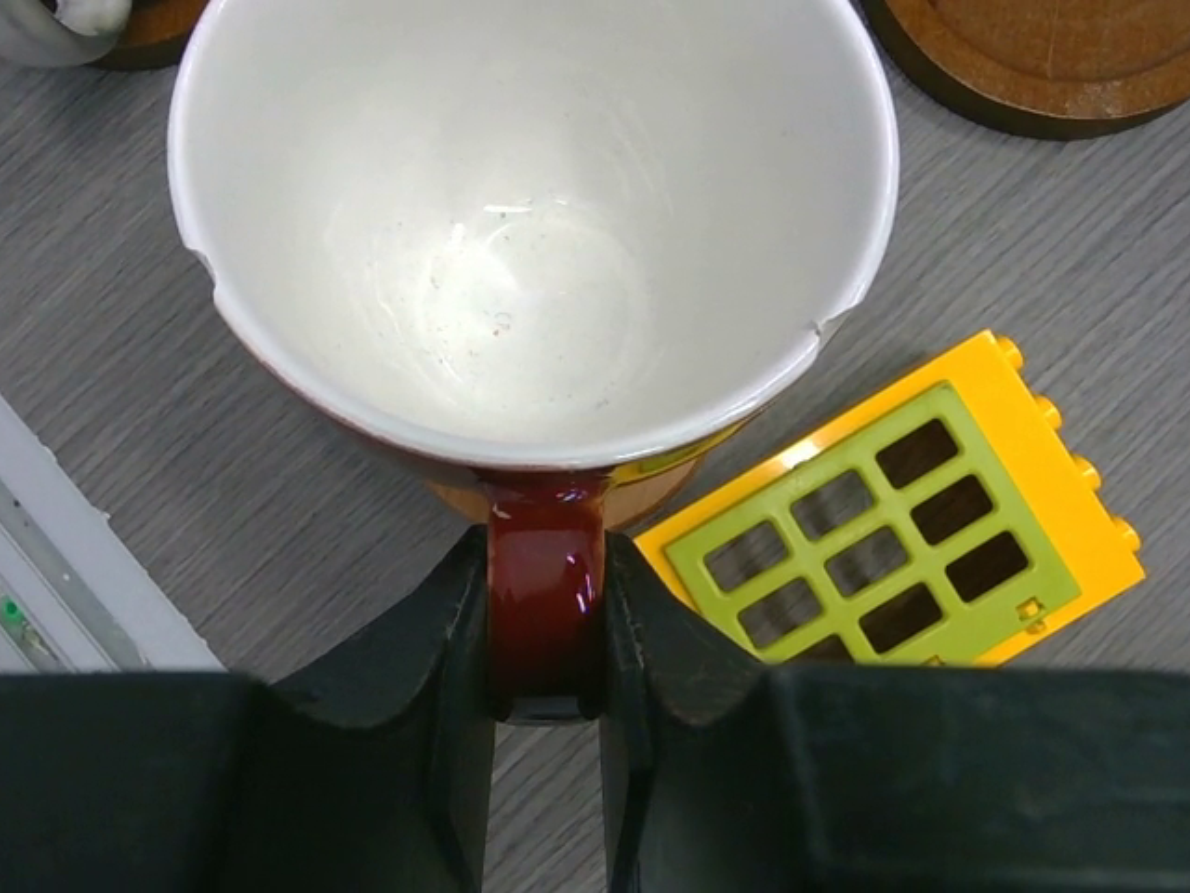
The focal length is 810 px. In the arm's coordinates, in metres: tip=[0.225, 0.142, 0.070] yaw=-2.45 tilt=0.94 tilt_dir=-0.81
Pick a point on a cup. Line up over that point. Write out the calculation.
Cup: at (534, 224)
Going straight down, the gripper lands at: (545, 548)
Offset right in the picture ≈ -0.003 m
Offset up in the picture ≈ 0.062 m
Picture right, in the arm's axes = (cos(yaw), sin(yaw)) = (cos(-2.45), sin(-2.45)) = (-0.770, -0.638)
Picture up, in the arm's axes = (-sin(yaw), cos(yaw)) = (0.638, -0.770)
Move = offset right × picture right + offset up × picture up = -0.003 × (-0.770, -0.638) + 0.062 × (0.638, -0.770) = (0.042, -0.046) m
Goal = tip + move = (0.225, 0.142) + (0.042, -0.046) = (0.267, 0.096) m
Length of the move = √(0.042² + (-0.046)²) = 0.062 m
Already lined up (within 0.02 m)? 0.062 ≥ 0.02, so no
